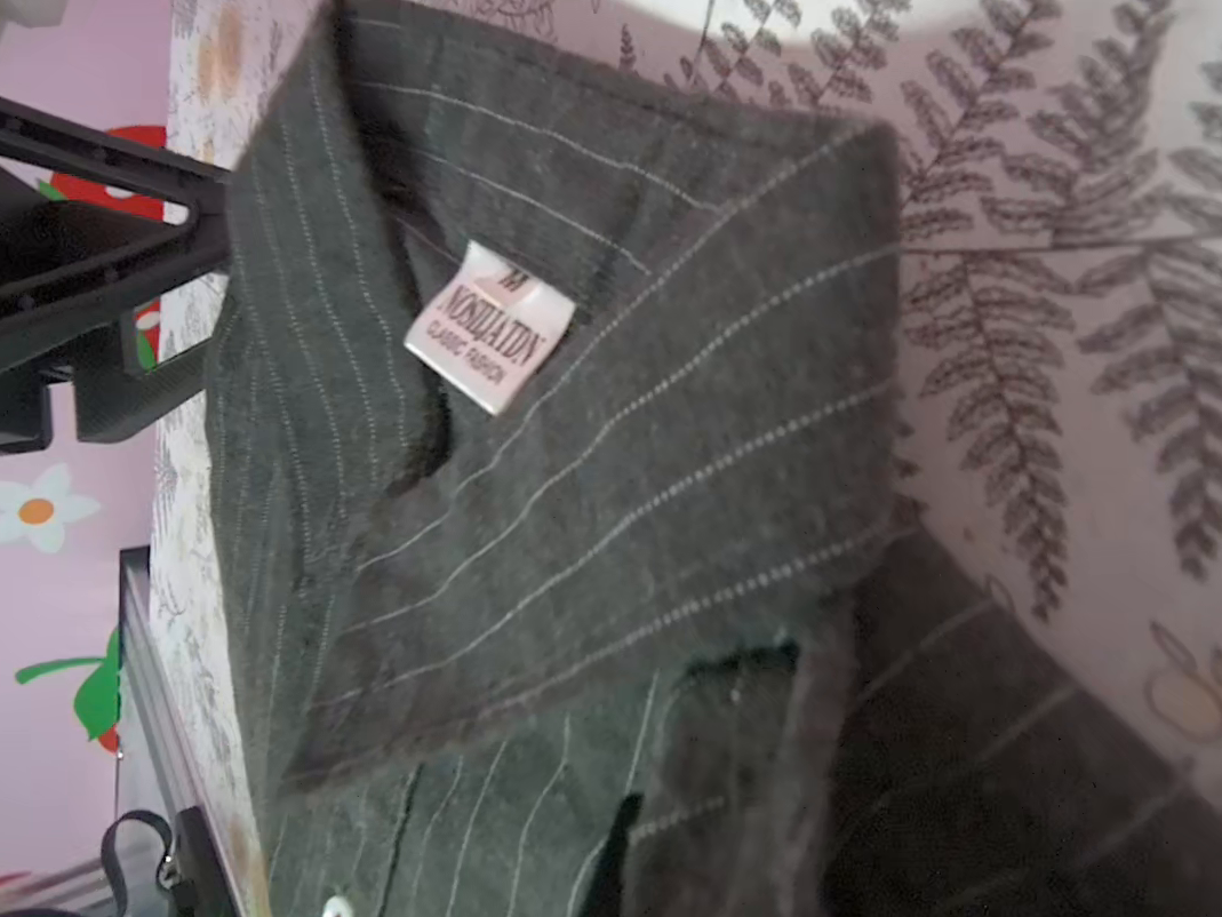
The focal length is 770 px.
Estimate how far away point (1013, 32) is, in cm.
9.7
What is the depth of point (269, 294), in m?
0.190
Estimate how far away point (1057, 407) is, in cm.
9.5
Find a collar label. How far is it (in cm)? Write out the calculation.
Position in the image: (487, 327)
Edges: (451, 384), (527, 274)
Size in the image = sqrt((527 - 451)**2 + (384 - 274)**2) = 134 px
Real size ~ 2.5 cm
Distance = focal length * real size / size in the image = 770 * 2.5 / 134 = 14.4 cm
